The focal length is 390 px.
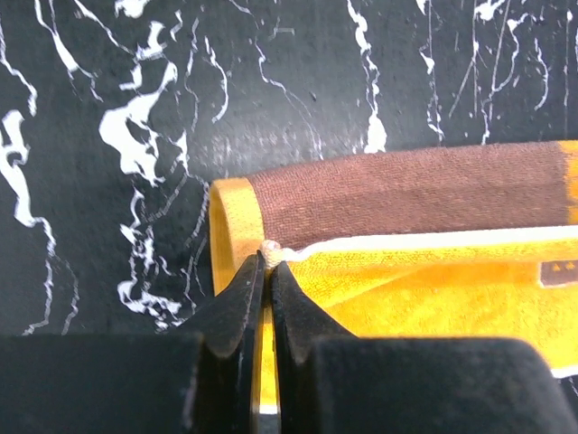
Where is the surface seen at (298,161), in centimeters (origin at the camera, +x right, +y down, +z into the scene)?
(0.5, -2.9, 20.4)

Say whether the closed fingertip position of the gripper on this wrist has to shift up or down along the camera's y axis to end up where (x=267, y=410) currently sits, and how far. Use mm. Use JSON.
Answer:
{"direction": "down", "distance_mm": 83}

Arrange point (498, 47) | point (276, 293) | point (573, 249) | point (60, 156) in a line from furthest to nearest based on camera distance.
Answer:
point (498, 47)
point (60, 156)
point (573, 249)
point (276, 293)

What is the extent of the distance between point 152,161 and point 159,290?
2.52 inches

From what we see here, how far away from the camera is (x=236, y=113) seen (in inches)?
7.64

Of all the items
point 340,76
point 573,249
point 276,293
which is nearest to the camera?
point 276,293

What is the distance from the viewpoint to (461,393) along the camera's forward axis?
0.102 ft

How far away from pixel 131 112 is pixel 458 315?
20.7cm

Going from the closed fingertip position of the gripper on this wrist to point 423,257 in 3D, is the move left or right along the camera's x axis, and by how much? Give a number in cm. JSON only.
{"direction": "right", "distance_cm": 5.8}

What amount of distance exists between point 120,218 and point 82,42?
0.270 feet

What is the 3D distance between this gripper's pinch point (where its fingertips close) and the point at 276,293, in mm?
40

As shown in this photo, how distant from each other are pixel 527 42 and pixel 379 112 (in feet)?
0.336

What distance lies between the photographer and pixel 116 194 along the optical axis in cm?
18.4

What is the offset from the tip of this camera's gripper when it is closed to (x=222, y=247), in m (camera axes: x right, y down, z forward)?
(-0.023, -0.006, 0.033)

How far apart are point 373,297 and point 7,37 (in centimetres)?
21.5

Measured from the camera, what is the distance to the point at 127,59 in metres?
0.180

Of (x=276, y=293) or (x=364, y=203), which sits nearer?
(x=276, y=293)

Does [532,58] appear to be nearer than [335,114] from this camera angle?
No

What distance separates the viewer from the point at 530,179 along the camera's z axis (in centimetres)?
21.5

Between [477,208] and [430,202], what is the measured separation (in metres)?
0.026

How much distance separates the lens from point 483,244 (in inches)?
5.84

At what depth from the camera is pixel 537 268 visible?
9.22 inches

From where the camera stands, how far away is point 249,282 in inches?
4.60

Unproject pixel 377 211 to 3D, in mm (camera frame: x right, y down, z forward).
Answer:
(41, -3, 185)

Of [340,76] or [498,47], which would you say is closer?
[340,76]

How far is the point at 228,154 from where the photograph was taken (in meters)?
0.195

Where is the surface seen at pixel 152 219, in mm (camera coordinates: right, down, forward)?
(-67, 1, 188)
